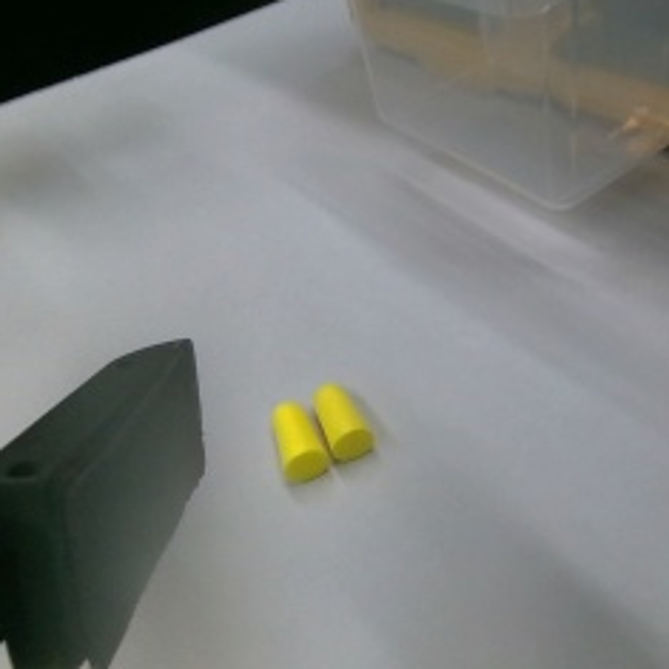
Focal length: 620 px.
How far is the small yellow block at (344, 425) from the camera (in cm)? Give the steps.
Real span ≈ 2.4 cm
Edge pixels: (330, 385), (357, 458)
Span in the image = √((357 − 330)² + (458 − 385)²) = 78 px
Distance = focal length × real span ÷ span in the image = 620 × 2.4 ÷ 78 = 19.1 cm
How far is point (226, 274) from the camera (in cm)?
24.8
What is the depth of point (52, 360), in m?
0.23
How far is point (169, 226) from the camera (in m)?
0.28
